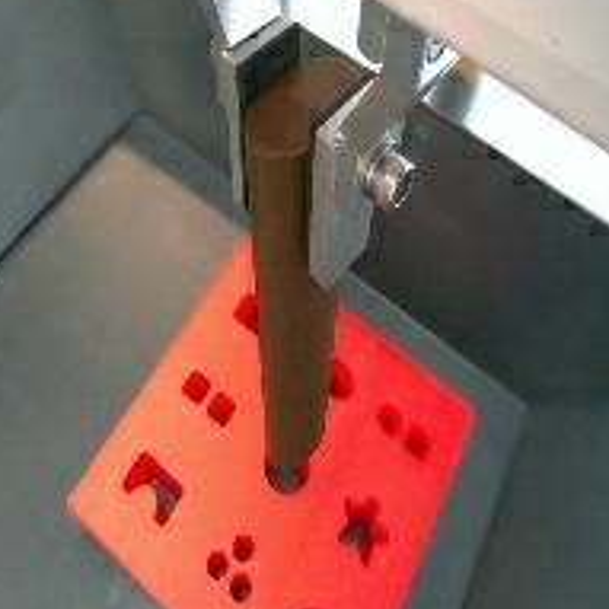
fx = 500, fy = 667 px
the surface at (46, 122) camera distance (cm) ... 51.2
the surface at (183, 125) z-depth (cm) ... 55.3
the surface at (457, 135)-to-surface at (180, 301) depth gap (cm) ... 7.9
